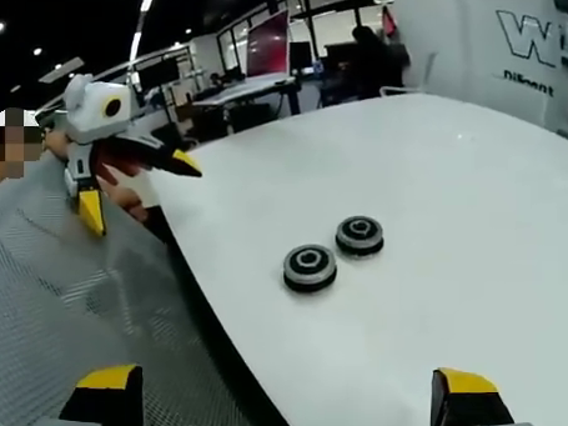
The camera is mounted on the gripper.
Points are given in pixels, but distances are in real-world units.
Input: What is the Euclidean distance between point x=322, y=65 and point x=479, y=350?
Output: Roughly 243 cm in a straight line.
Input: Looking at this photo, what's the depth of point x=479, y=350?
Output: Estimated at 12 cm.
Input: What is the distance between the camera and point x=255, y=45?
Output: About 83 cm.
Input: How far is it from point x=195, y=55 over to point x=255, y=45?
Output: Roughly 504 cm.
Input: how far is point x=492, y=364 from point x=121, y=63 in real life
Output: That's roughly 618 cm.
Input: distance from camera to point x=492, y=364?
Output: It's roughly 11 cm from the lens.
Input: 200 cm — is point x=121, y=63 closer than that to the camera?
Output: no
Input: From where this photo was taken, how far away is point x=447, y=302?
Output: 16 cm or so.
